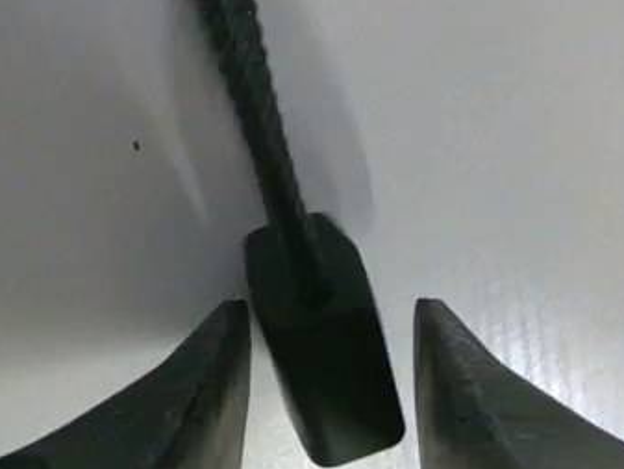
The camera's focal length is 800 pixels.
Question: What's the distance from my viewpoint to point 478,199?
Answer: 17.1 centimeters

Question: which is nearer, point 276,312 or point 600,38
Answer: point 276,312

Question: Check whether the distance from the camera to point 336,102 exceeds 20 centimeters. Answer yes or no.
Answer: no

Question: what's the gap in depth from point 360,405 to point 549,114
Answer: 2.9 centimeters

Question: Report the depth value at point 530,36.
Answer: 16.4 centimeters

